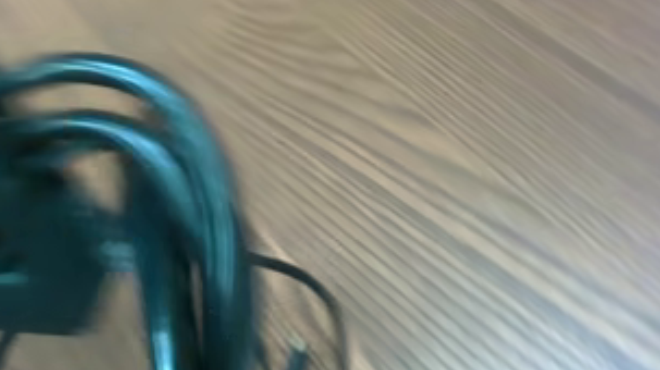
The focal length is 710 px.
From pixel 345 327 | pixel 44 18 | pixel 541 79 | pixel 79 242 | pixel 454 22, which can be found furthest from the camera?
pixel 44 18

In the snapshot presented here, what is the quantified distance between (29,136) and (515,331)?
315 mm

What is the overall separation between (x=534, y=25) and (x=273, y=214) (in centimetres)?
20.1

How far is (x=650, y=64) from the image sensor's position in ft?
1.460

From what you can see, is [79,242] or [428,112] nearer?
[79,242]

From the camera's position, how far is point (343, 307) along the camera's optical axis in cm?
39.5

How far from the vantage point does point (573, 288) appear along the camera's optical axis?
0.383 meters

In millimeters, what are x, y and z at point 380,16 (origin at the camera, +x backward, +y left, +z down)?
(-498, -31, -114)

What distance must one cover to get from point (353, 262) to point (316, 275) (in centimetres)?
2.2

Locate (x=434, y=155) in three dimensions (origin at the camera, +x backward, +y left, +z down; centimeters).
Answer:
(-43.6, -5.9, -1.7)

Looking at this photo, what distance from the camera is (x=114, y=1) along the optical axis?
556mm

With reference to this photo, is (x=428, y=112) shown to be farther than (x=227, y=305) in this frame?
Yes

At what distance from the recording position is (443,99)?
0.455 meters

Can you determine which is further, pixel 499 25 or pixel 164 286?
pixel 499 25

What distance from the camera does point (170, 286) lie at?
0.349 feet

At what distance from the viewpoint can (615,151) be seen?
1.376 feet

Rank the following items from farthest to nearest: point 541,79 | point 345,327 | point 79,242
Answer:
point 541,79
point 345,327
point 79,242

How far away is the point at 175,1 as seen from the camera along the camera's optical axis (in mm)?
543

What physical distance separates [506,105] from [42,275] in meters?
0.376

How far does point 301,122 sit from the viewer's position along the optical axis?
0.463m

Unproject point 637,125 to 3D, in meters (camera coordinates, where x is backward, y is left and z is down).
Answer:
(-0.425, -0.164, -0.032)

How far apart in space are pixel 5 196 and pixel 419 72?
0.392m
